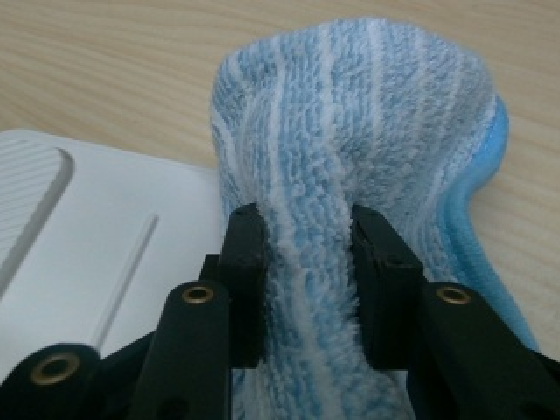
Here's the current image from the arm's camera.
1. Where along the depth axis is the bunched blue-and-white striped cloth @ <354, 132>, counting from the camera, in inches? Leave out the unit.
3.3
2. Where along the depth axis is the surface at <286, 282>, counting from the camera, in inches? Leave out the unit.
3.0
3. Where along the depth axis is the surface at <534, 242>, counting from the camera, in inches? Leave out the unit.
5.2
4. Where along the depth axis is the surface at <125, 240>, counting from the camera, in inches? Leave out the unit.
5.1
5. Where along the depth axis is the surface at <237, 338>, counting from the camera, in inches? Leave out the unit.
2.9
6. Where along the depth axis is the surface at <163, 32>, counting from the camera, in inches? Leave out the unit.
7.9
